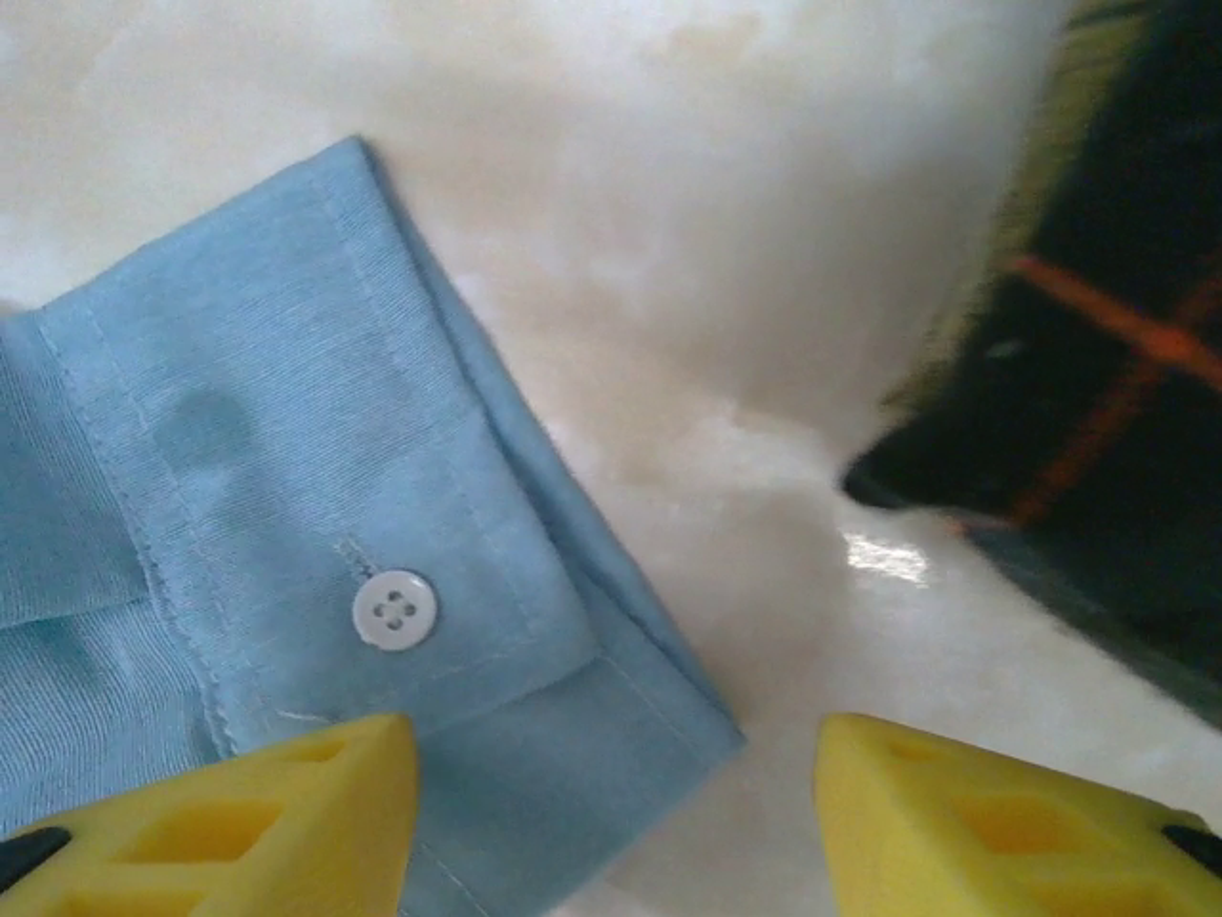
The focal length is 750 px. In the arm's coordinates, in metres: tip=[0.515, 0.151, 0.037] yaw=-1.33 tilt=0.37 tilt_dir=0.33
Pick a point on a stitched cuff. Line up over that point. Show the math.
Stitched cuff: at (421, 507)
Spot straight below the gripper: (620, 680)
Offset right in the picture ≈ -0.030 m
Offset up in the picture ≈ 0.027 m
Picture right, in the arm's axes = (cos(yaw), sin(yaw)) = (cos(-1.33), sin(-1.33)) = (0.238, -0.971)
Picture up, in the arm's axes = (-sin(yaw), cos(yaw)) = (0.971, 0.238)
Move = offset right × picture right + offset up × picture up = -0.030 × (0.238, -0.971) + 0.027 × (0.971, 0.238) = (0.019, 0.036) m
Goal = tip + move = (0.515, 0.151) + (0.019, 0.036) = (0.534, 0.187) m
Length of the move = √(0.019² + 0.036²) = 0.041 m
Lined up to begin with (within 0.02 m)? 0.041 ≥ 0.02, so no
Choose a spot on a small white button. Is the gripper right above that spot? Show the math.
Small white button: at (396, 610)
Spot straight below the gripper: (620, 680)
Offset right in the picture ≈ -0.035 m
Offset up in the picture ≈ 0.011 m
Picture right, in the arm's axes = (cos(yaw), sin(yaw)) = (cos(-1.33), sin(-1.33)) = (0.238, -0.971)
Picture up, in the arm's axes = (-sin(yaw), cos(yaw)) = (0.971, 0.238)
Move = offset right × picture right + offset up × picture up = -0.035 × (0.238, -0.971) + 0.011 × (0.971, 0.238) = (0.002, 0.037) m
Goal = tip + move = (0.515, 0.151) + (0.002, 0.037) = (0.517, 0.188) m
Length of the move = √(0.002² + 0.037²) = 0.037 m
Lined up (within 0.02 m)? 0.037 ≥ 0.02, so no
